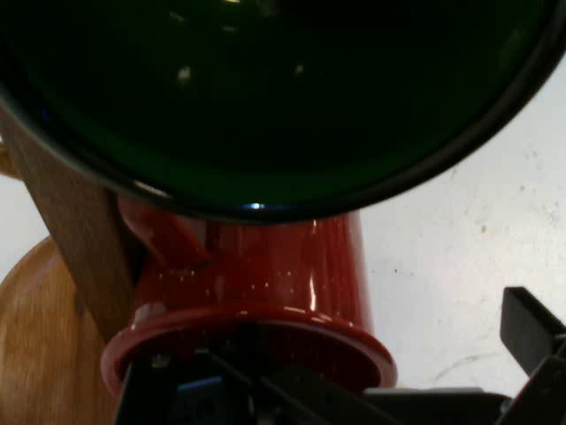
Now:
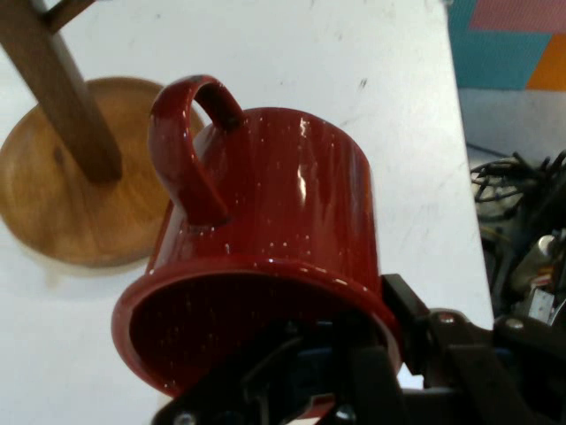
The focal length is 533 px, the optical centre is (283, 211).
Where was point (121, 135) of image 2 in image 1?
hidden
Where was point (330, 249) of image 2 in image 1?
moved
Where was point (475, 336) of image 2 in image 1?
on the gripper
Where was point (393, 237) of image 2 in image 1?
out of view
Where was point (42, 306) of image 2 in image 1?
out of view
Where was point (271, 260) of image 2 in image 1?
moved
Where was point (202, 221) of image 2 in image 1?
moved
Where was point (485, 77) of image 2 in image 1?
out of view
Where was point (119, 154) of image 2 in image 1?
hidden
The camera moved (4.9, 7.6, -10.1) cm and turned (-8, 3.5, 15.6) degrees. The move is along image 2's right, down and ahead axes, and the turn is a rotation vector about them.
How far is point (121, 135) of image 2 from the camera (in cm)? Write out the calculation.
Match in image 1: hidden, so can't triangulate
Depth ≈ 38.6 cm
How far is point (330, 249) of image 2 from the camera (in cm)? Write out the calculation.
Match in image 1: it moved, so can't triangulate
Depth ≈ 14.5 cm
